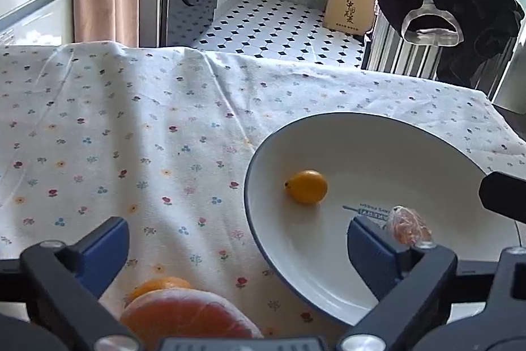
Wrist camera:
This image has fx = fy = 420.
Input: Suppose the image is cut down the middle and the two halves trade places. Would the part of the white plate located at x=408, y=142 then sit in the right-hand half?
Output: No
Input: Does moving the plastic-wrapped orange segment to the image centre require increasing its x-coordinate?
Output: No
Input: After exchanging the two side halves of this picture, would the left half contain the part of the white plate located at x=408, y=142?
Output: Yes
